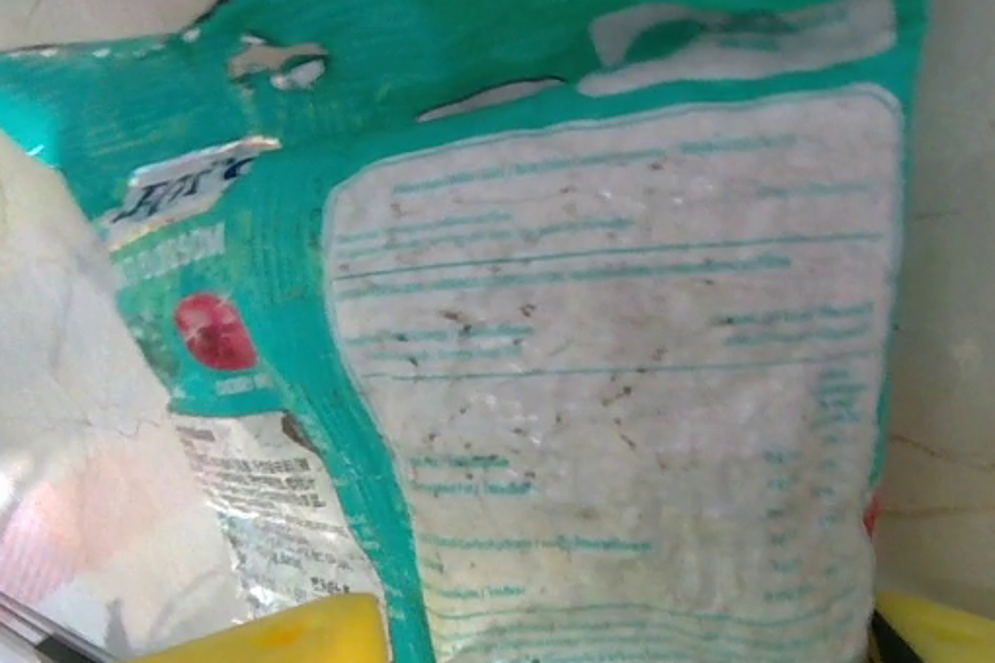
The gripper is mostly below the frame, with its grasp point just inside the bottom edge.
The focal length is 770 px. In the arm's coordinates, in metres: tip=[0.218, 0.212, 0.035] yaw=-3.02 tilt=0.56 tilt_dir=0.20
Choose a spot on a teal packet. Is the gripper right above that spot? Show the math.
Teal packet: pixel (500, 233)
Spot straight below the gripper: (613, 632)
Gap right in the image ≈ -0.006 m
Gap up in the image ≈ 0.053 m
Image right, in the arm's axes = (cos(yaw), sin(yaw)) = (cos(-3.02), sin(-3.02)) = (-0.993, -0.121)
Image up, in the arm's axes = (-sin(yaw), cos(yaw)) = (0.121, -0.993)
Move = gap right * image right + gap up * image up = -0.006 * (-0.993, -0.121) + 0.053 * (0.121, -0.993) = (0.012, -0.052) m
Goal = tip + move = (0.218, 0.212) + (0.012, -0.052) = (0.230, 0.160) m
Distance to move = sqrt(0.012^2 + (-0.052)^2) = 0.053 m
Lined up (within 0.02 m)? 0.053 >= 0.02, so no
